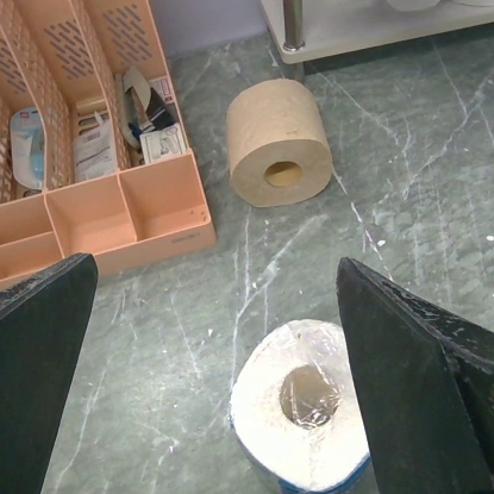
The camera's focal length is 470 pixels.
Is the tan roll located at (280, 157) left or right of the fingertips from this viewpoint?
right
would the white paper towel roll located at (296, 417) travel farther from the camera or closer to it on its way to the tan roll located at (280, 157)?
farther
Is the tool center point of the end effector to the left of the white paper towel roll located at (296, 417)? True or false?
True.
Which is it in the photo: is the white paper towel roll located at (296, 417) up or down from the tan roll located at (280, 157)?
down
